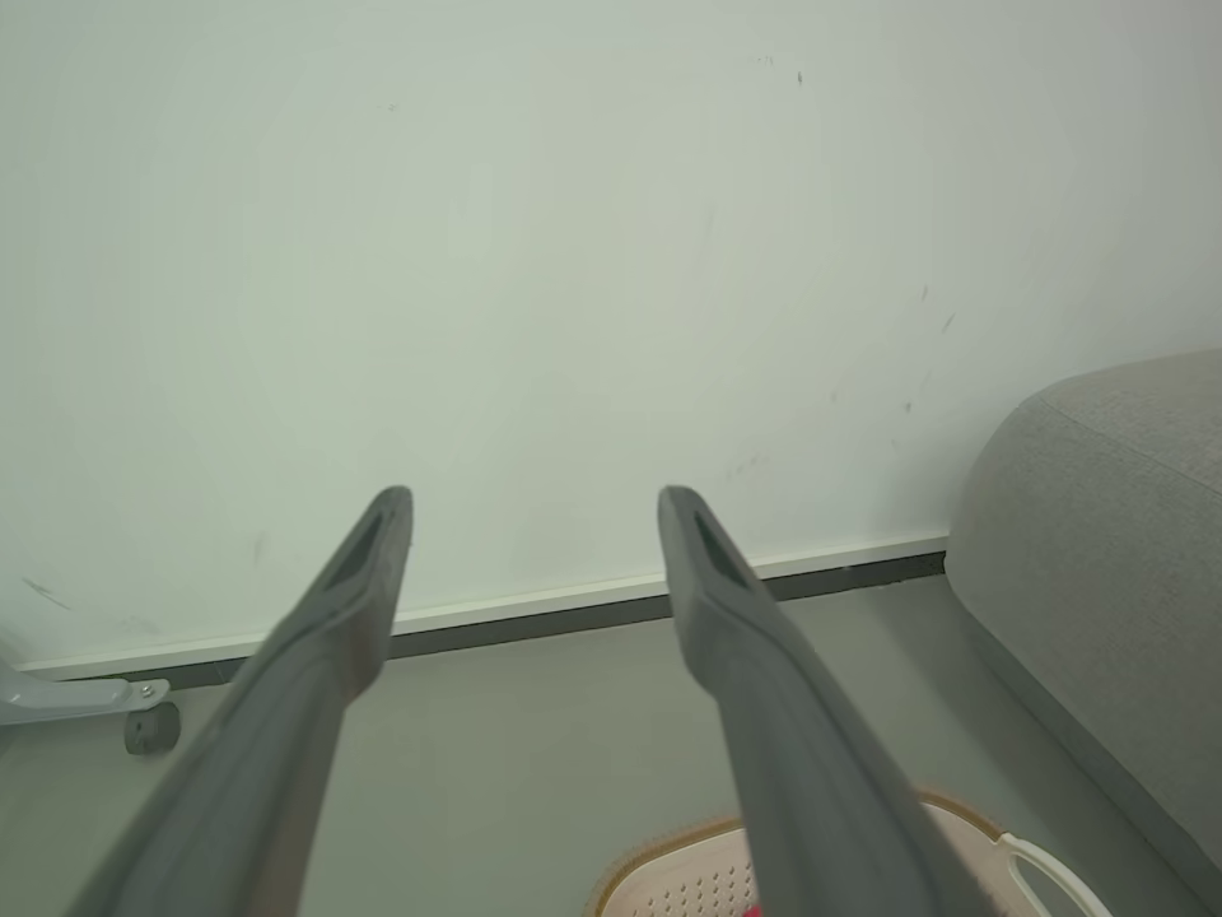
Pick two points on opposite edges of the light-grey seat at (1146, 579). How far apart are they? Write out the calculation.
Actual size ~ 39.1 cm
Endpoints: (1146, 362), (1146, 833)
Size in the image = 833 - 362 = 471 px
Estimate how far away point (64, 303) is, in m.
0.554
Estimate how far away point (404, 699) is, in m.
0.727
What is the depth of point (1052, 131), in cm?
56.6
